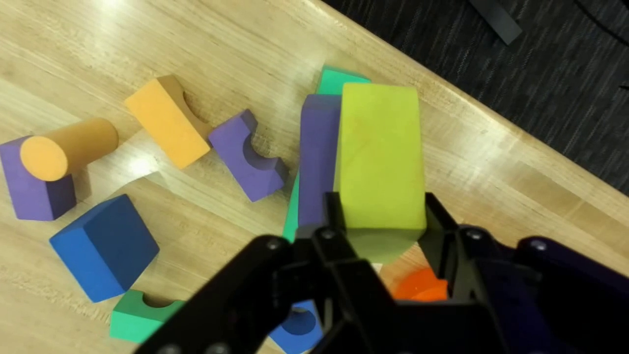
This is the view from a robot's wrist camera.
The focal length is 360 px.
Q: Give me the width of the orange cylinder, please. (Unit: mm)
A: 39mm.
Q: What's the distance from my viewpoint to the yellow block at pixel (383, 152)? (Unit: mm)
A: 163mm.
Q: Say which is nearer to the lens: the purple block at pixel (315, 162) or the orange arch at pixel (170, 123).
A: The purple block.
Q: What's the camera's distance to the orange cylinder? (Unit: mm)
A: 309mm.
